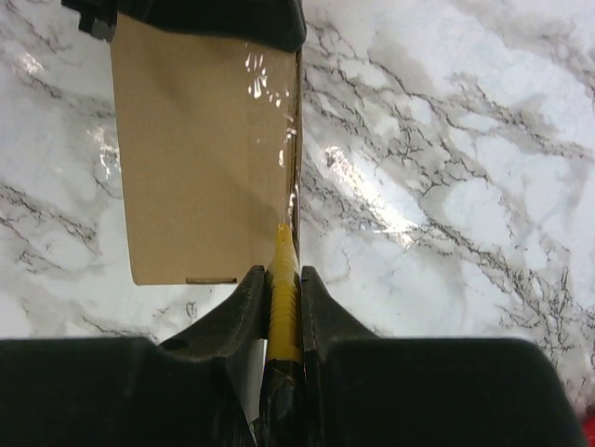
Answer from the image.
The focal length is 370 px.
Q: Could you estimate how far pixel 141,288 is from the camera? Roughly is fine.
A: roughly 27 centimetres
Q: please estimate depth for pixel 410,298
Roughly is fine.
A: roughly 29 centimetres
Q: Quick one: depth of pixel 355,210? Roughly is fine.
A: roughly 27 centimetres
Q: What's the range from the camera to pixel 573,82? Roughly is fine.
A: roughly 26 centimetres
